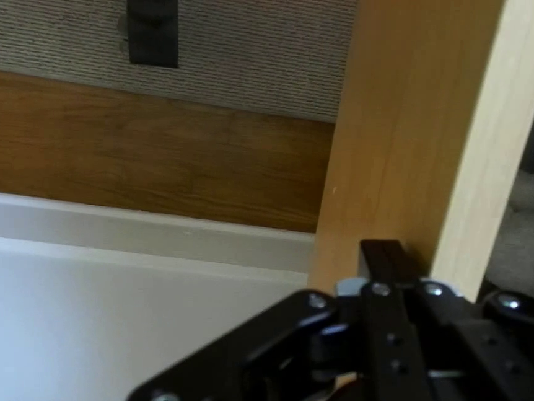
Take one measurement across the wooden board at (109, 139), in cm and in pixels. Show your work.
Real size: about 19.8 cm
Endpoints: (100, 205), (117, 91)
Size in pixels = sqrt((117 - 100)^2 + (205 - 91)^2) = 115 px
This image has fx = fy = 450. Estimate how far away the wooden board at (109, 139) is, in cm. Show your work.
Distance = focal length * real size / size in pixels = 450 * 19.8 / 115 = 77.5 cm
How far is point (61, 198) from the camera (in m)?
0.790
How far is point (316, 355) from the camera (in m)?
0.122
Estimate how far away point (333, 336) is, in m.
0.120
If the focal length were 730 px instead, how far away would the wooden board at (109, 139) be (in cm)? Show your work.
Distance = focal length * real size / size in pixels = 730 * 19.8 / 115 = 125.7 cm
